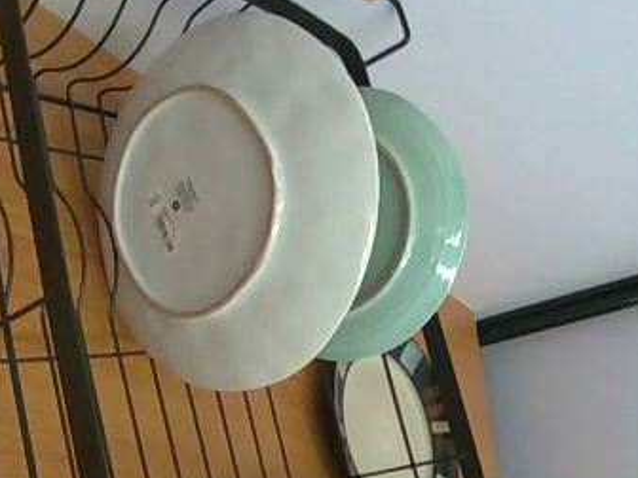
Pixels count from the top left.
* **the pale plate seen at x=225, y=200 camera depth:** 16 inches.
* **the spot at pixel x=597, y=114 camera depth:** 26 inches.
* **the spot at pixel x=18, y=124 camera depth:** 11 inches.
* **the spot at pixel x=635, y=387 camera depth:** 36 inches.
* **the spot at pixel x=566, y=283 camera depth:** 37 inches.
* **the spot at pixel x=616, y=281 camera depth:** 37 inches.
